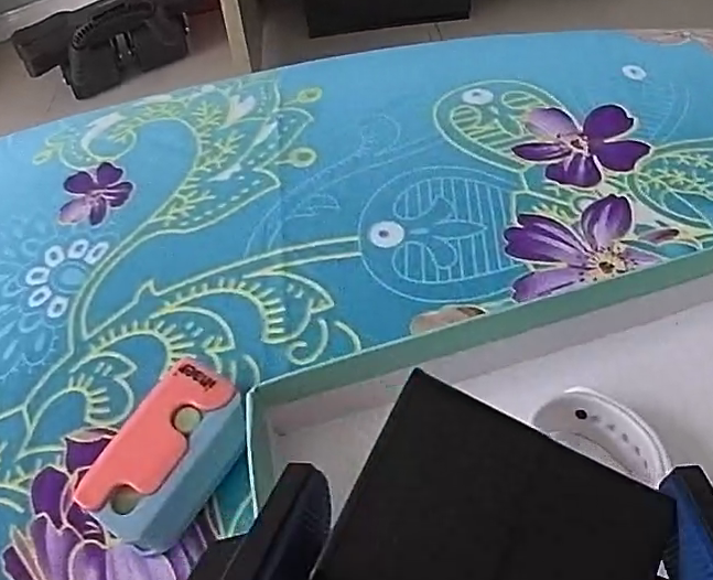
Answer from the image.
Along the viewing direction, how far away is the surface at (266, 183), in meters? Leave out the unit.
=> 0.322
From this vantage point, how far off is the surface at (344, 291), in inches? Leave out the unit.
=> 11.0
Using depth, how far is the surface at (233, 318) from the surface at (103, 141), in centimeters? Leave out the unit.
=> 15.6
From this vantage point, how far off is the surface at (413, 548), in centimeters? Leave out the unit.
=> 9.6
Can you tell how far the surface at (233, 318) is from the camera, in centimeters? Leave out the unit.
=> 27.9
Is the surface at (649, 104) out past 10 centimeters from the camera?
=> yes
